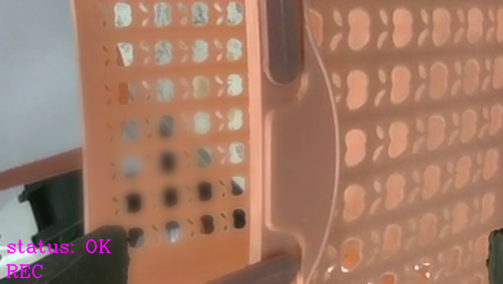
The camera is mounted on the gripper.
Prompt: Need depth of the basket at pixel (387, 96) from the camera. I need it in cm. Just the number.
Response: 24.0

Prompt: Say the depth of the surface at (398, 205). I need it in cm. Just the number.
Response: 25.6

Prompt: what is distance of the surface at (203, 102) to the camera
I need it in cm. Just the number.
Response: 39.7

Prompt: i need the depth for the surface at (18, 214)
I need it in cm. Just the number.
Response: 57.5

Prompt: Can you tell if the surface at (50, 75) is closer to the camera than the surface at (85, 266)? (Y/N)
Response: N

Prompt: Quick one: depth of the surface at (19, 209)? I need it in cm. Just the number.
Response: 57.6

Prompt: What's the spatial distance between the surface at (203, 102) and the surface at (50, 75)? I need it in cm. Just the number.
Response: 51.4

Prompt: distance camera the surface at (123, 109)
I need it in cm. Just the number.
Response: 37.5

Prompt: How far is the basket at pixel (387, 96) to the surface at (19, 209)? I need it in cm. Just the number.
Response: 42.9

